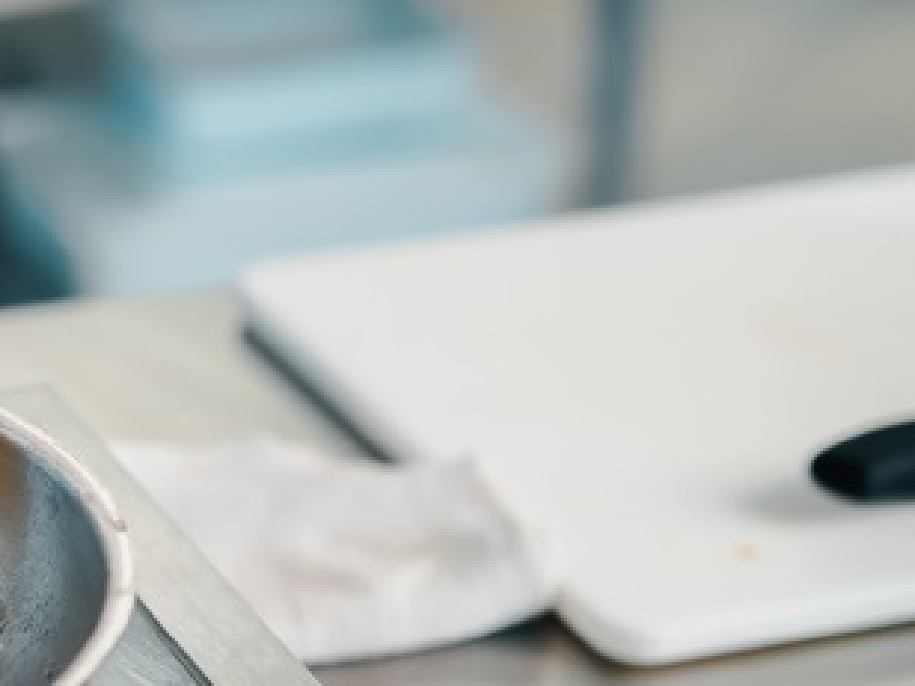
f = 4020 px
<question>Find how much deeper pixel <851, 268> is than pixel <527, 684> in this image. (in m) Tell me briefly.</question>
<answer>Estimated 0.265 metres.</answer>
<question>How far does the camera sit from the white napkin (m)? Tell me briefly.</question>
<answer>Roughly 1.151 metres.</answer>
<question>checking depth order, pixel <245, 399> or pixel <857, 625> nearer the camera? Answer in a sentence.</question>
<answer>That would be pixel <857, 625>.</answer>
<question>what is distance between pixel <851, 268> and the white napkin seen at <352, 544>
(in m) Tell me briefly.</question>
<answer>Best guess: 0.307 metres.</answer>
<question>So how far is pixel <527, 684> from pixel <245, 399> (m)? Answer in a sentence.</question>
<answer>That's roughly 0.226 metres.</answer>
